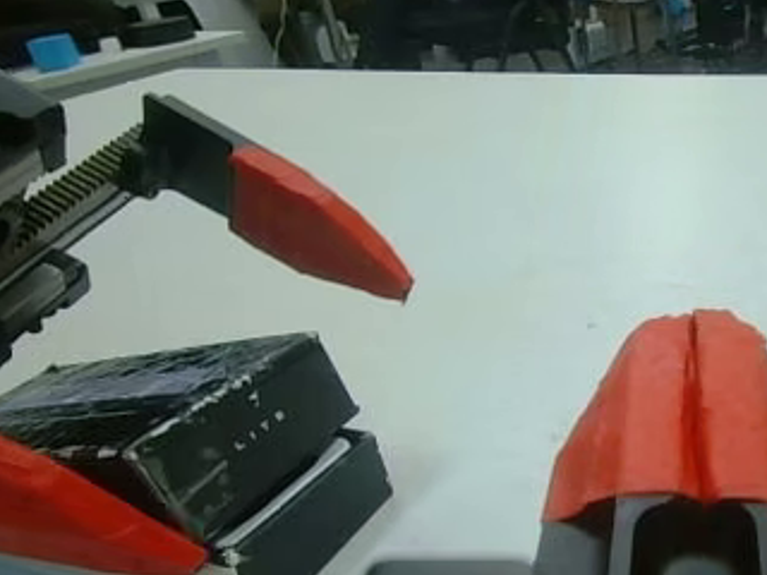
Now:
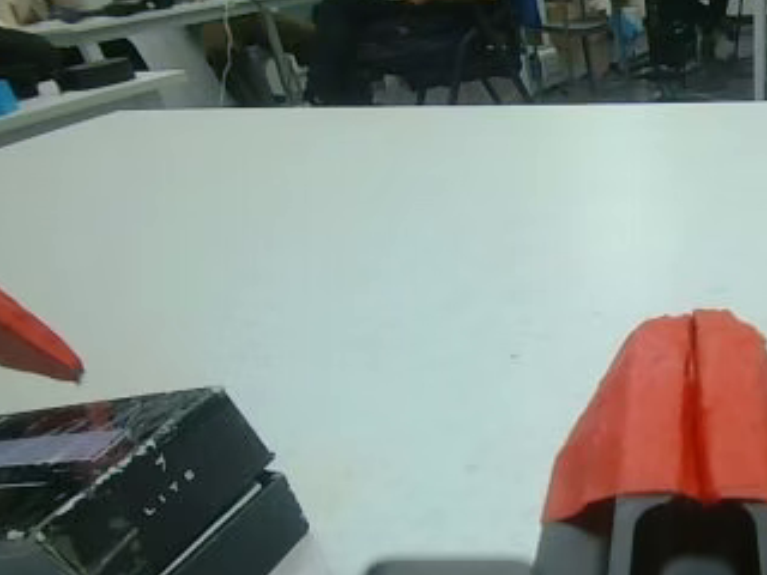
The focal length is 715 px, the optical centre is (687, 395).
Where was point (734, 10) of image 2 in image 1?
out of view
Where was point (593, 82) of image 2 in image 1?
[639, 58]
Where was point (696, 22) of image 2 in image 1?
[745, 0]
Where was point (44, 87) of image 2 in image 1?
[106, 43]
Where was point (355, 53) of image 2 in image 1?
[405, 22]
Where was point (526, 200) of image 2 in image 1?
[593, 168]
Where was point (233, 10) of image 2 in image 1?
out of view
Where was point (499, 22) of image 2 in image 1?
out of view
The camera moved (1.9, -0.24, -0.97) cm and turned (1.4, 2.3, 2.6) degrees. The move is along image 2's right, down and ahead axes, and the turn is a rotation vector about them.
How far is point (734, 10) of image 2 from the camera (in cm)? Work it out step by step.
In image 1: out of view, so can't triangulate
Depth by eye ~ 297.1 cm
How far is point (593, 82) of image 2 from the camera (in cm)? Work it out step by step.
In image 1: (639, 58)
Lens distortion: small
Corrected for the turn = (639, 58) rotated by (-1.4, -2.3, -2.6) degrees = (596, 81)
Disparity in x = 596 - 593 = 3 px, too small to triangulate
Depth by eye ~ 305.4 cm
